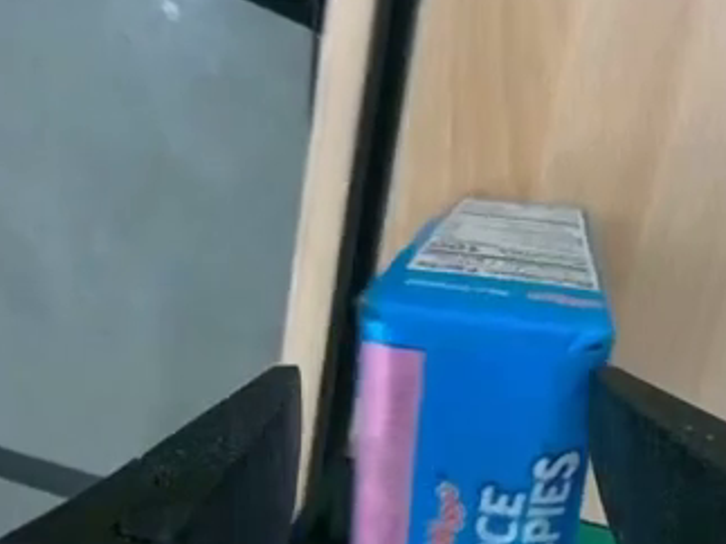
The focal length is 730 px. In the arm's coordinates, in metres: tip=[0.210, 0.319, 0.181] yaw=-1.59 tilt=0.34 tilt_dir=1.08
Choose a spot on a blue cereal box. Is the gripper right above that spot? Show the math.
Blue cereal box: at (486, 318)
Going straight down, the gripper lands at: (458, 378)
Offset right in the picture ≈ 0.004 m
Offset up in the picture ≈ 0.010 m
Picture right, in the arm's axes = (cos(yaw), sin(yaw)) = (cos(-1.59), sin(-1.59)) = (-0.019, -1.000)
Picture up, in the arm's axes = (-sin(yaw), cos(yaw)) = (1.000, -0.019)
Move = offset right * picture right + offset up * picture up = 0.004 * (-0.019, -1.000) + 0.010 * (1.000, -0.019) = (0.010, -0.004) m
Target = tip + move = (0.210, 0.319) + (0.010, -0.004) = (0.220, 0.315) m
Distance to move = sqrt(0.010^2 + (-0.004)^2) = 0.011 m
Lined up (within 0.02 m)? 0.011 < 0.02, so yes
